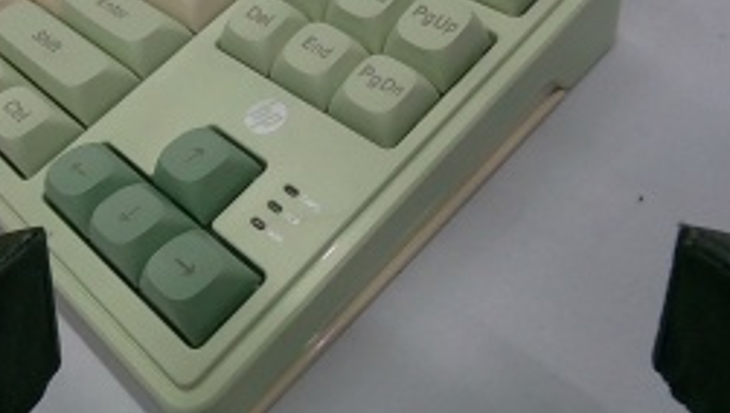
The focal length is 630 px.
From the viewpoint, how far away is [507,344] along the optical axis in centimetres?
14.4

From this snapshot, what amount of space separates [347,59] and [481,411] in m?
0.081

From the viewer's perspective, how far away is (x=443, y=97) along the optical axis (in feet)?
0.464

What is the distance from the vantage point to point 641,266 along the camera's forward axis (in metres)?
0.153

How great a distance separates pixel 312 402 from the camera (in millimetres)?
138

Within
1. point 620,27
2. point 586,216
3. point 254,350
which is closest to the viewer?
point 254,350

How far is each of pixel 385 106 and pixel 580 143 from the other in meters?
0.065

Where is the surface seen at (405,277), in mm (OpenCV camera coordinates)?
(9, 17, 154)

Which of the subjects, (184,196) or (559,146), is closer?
(184,196)

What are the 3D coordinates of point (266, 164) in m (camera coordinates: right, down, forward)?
(-0.022, -0.009, 0.136)

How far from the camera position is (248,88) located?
14.7cm

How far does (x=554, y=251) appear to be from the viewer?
156 mm

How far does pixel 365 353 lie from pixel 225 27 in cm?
8.5

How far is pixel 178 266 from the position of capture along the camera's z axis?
11.6 cm

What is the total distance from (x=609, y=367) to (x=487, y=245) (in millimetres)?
37

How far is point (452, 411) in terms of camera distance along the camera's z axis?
0.137 metres

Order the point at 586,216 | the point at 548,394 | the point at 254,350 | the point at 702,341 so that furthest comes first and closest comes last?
the point at 586,216, the point at 548,394, the point at 254,350, the point at 702,341

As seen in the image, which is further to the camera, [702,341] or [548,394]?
[548,394]

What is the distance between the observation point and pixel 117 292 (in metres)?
0.119

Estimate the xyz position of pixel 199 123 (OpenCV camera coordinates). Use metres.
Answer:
(-0.038, -0.019, 0.143)

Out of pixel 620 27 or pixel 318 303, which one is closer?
pixel 318 303

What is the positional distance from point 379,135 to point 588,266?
6.0 cm

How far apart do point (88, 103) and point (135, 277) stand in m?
0.052
